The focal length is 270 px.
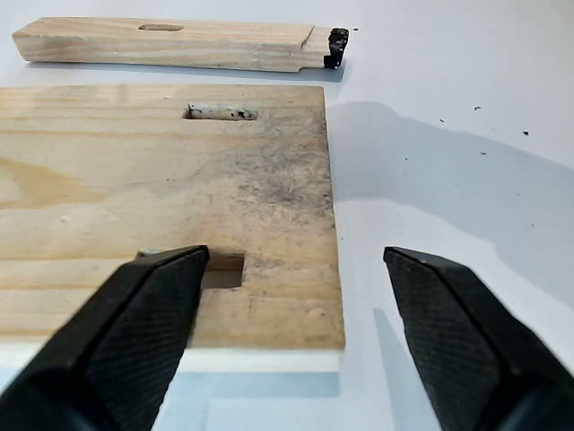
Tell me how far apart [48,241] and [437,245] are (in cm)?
16.4

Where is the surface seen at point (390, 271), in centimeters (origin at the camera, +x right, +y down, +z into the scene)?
(3.6, 1.3, 10.0)

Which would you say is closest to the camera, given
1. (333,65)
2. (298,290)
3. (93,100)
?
(298,290)

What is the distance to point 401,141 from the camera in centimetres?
17.5

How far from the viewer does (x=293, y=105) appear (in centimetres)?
14.5

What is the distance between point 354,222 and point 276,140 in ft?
0.189

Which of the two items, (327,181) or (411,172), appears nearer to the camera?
(327,181)

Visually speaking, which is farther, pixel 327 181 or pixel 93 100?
pixel 93 100

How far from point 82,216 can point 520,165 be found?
0.231m

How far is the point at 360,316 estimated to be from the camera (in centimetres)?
11.7

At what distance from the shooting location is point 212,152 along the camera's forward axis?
123 millimetres

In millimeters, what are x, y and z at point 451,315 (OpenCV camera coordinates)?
(36, 18, 62)

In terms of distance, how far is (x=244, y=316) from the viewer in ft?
0.274

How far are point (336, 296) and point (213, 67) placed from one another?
7.84 inches

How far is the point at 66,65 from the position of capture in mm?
208

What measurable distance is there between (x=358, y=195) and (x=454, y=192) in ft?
0.179

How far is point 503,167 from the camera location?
16.5 cm

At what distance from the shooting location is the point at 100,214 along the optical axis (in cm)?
10.5

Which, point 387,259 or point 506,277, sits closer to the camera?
point 387,259

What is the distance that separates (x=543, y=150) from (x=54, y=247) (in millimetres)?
264

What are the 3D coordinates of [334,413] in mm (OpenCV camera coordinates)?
(15, 63, 97)

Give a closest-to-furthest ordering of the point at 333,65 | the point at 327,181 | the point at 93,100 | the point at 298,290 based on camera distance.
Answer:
the point at 298,290 → the point at 327,181 → the point at 93,100 → the point at 333,65

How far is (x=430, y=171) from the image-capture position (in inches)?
6.38
